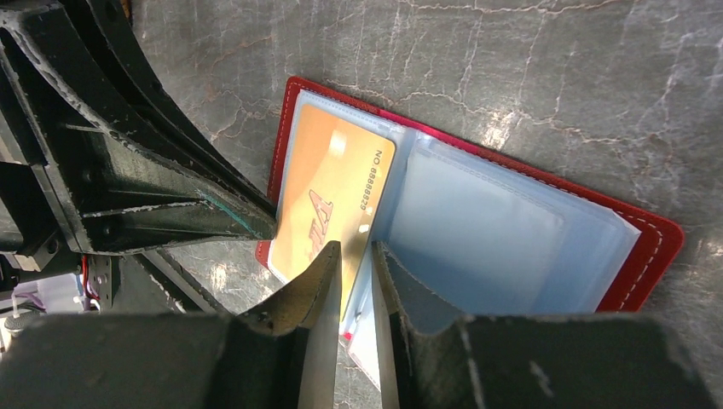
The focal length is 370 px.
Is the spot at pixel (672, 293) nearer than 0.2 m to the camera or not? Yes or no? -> Yes.
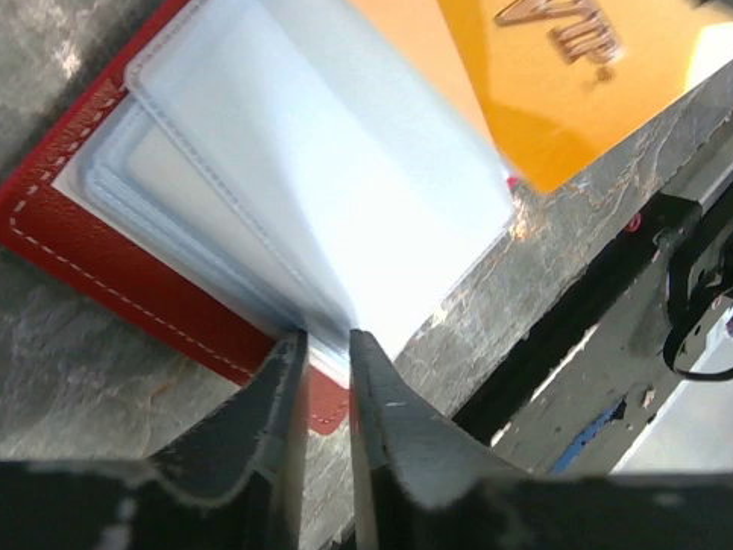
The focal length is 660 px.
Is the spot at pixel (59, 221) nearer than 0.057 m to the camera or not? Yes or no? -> No.
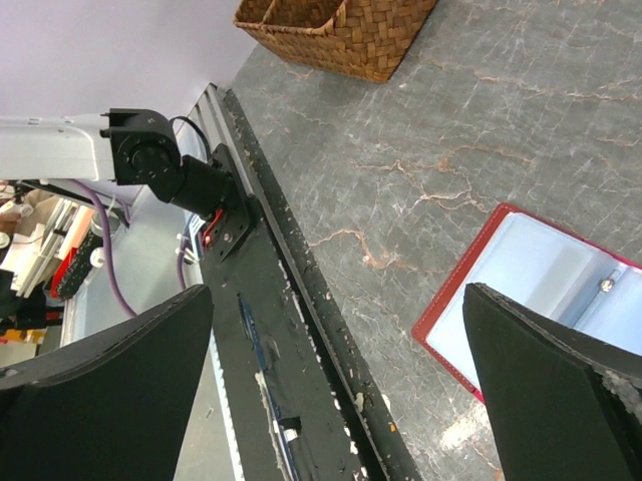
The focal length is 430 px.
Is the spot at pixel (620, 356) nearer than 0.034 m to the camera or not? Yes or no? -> No.
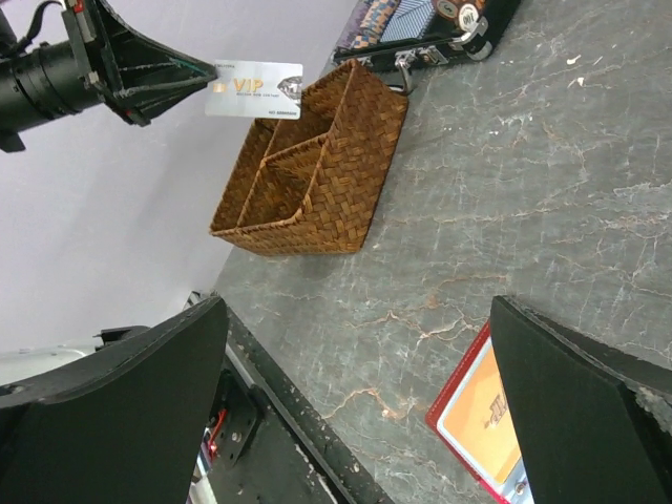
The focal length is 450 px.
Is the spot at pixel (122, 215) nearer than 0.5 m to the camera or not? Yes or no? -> No.
